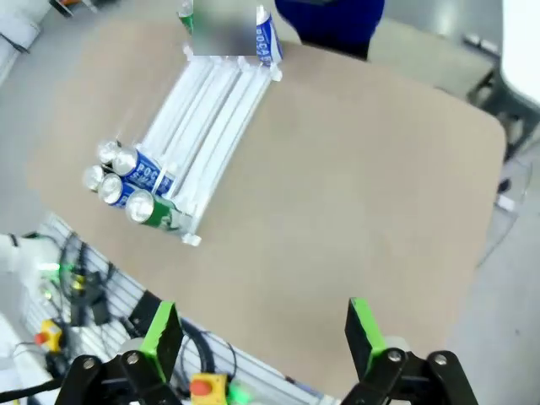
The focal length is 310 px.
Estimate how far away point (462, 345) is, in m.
1.161
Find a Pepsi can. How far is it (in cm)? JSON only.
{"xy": [268, 46], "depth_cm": 53.3}
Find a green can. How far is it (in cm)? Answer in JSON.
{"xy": [147, 208], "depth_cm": 43.6}
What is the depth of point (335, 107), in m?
0.546
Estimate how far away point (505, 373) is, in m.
1.055
